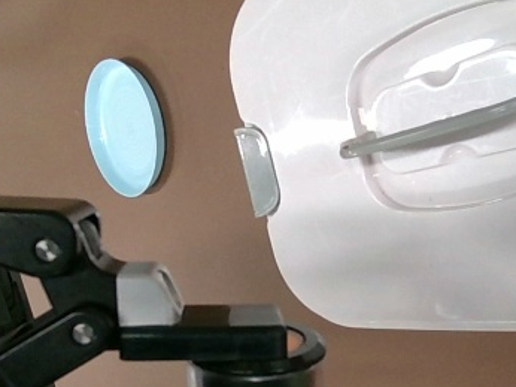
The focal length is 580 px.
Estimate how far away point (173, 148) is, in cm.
74.7
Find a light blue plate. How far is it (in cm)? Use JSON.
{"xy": [121, 108], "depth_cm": 79.3}
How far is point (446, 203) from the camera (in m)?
0.323
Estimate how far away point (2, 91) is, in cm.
109.1
